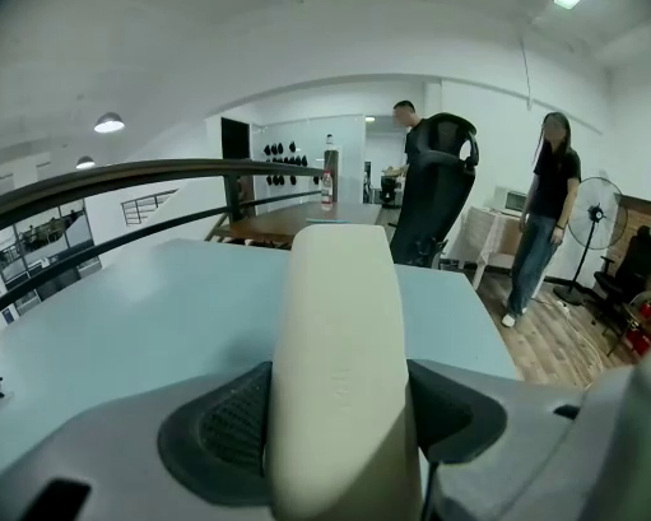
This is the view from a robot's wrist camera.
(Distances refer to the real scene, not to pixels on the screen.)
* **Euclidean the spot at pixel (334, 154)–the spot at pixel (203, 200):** 1700 mm
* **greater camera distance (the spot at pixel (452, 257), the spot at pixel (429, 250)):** The spot at pixel (452, 257)
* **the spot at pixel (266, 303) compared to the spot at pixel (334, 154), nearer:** The spot at pixel (266, 303)
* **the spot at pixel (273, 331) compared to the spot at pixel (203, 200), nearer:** The spot at pixel (273, 331)
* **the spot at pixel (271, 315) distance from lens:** 219 mm
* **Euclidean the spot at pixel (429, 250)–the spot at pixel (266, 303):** 676 mm
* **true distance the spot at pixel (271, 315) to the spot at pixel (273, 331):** 29 mm
